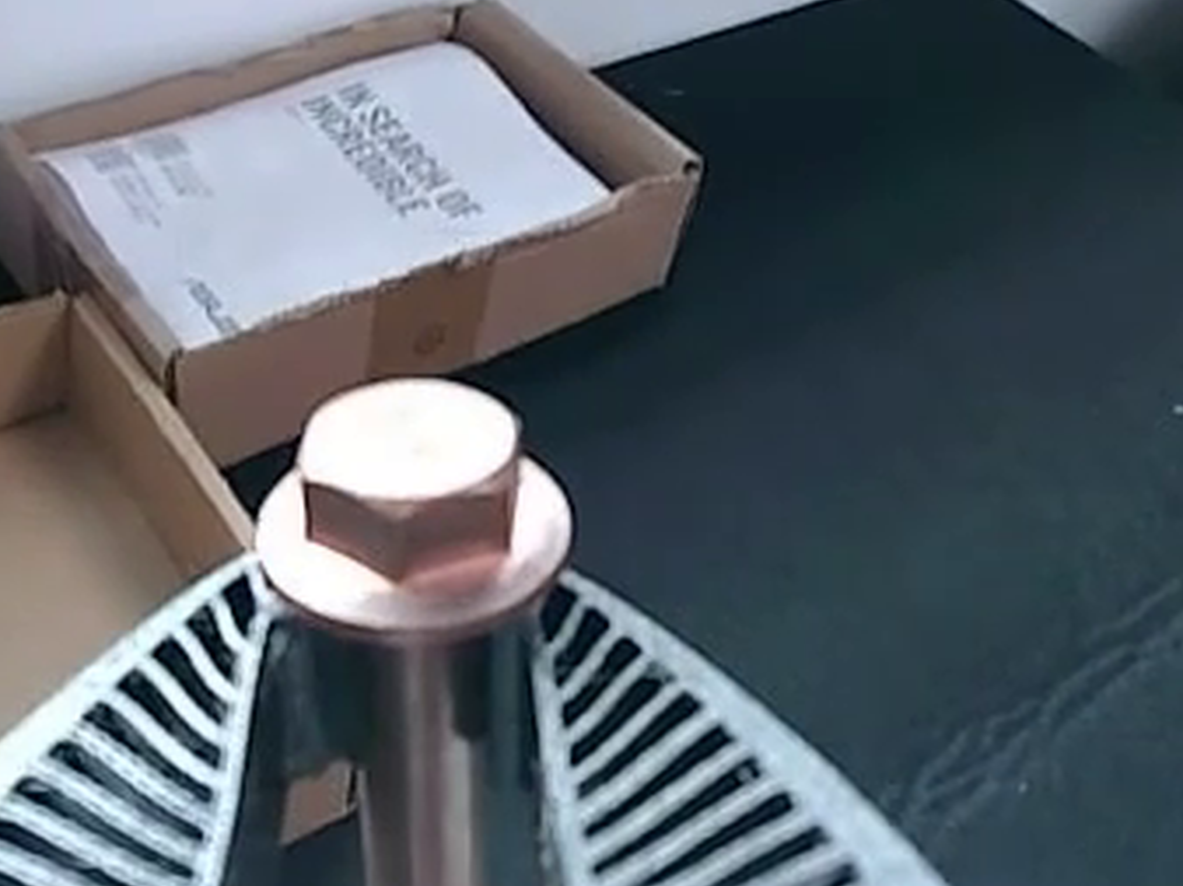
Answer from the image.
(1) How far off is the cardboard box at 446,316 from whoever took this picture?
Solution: That's 484 millimeters.
